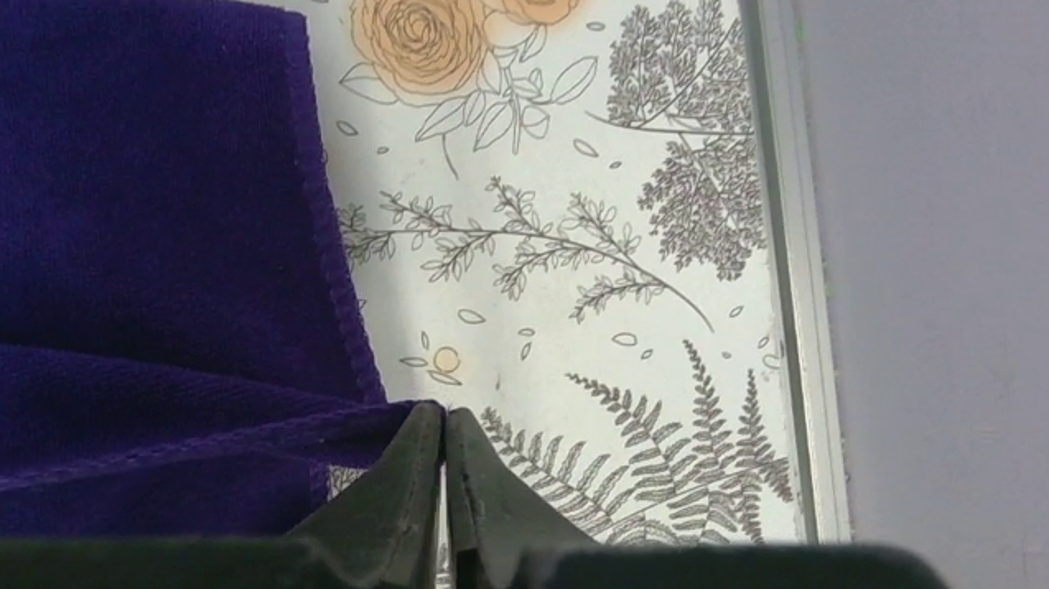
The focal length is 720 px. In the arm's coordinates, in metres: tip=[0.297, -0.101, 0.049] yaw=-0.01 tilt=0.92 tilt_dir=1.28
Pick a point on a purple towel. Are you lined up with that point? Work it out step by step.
Purple towel: pixel (58, 356)
Going straight down, the gripper lands at: (386, 398)
Offset right in the image ≈ -0.078 m
Offset up in the image ≈ 0.012 m
Image right, in the arm's axes = (cos(yaw), sin(yaw)) = (cos(-0.01), sin(-0.01)) = (1.000, -0.010)
Image up, in the arm's axes = (-sin(yaw), cos(yaw)) = (0.010, 1.000)
Move = offset right × image right + offset up × image up = -0.078 × (1.000, -0.010) + 0.012 × (0.010, 1.000) = (-0.078, 0.013) m
Goal = tip + move = (0.297, -0.101) + (-0.078, 0.013) = (0.219, -0.088) m
Length of the move = √((-0.078)² + 0.013²) = 0.079 m
Lined up (within 0.02 m)? 0.079 ≥ 0.02, so no
